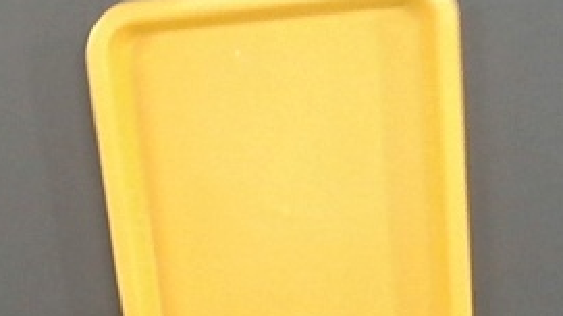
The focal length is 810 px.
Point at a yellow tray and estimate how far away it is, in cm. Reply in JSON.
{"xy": [283, 136], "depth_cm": 61.5}
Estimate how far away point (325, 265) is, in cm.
63.7
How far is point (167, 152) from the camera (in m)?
0.621
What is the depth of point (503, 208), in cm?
62.3
